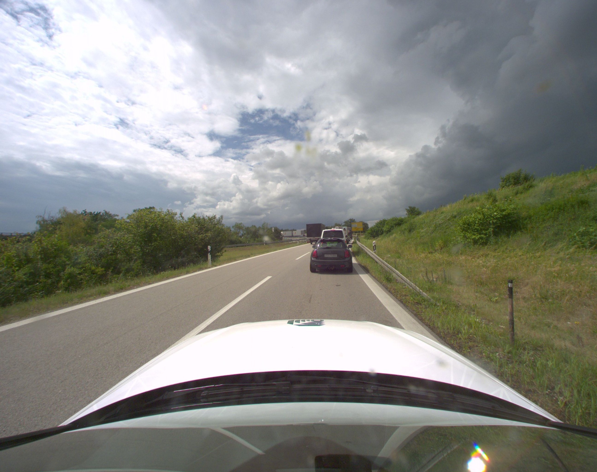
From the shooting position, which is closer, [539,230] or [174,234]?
[539,230]

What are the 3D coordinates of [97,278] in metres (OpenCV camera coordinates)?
(-10.87, 2.30, 11.82)

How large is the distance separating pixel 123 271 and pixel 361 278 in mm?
15678

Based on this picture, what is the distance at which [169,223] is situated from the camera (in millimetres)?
16109

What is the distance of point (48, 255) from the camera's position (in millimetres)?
10690

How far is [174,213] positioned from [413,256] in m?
17.8

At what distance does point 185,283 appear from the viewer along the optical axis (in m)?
7.59

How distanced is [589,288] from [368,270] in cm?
564

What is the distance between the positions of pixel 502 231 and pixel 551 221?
184cm

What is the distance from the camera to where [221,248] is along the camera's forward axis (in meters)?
22.9

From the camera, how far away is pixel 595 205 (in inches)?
389

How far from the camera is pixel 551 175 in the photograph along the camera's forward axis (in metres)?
19.2

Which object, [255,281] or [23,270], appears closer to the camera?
[255,281]

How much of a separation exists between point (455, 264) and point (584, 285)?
417cm

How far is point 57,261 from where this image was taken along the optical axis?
10905mm

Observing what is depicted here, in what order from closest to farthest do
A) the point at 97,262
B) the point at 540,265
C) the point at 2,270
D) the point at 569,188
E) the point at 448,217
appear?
the point at 540,265
the point at 2,270
the point at 97,262
the point at 569,188
the point at 448,217

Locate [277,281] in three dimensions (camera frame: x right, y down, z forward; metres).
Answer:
(-0.86, 1.56, 7.58)

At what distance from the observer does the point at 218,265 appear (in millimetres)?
12374

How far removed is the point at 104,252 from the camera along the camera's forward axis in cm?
1276

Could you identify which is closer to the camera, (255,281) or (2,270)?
(255,281)

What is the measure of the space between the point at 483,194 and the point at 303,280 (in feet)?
91.2

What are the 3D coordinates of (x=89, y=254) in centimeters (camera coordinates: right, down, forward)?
(-1206, 108, 1262)

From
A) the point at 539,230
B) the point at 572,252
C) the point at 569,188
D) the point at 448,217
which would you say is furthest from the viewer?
the point at 448,217
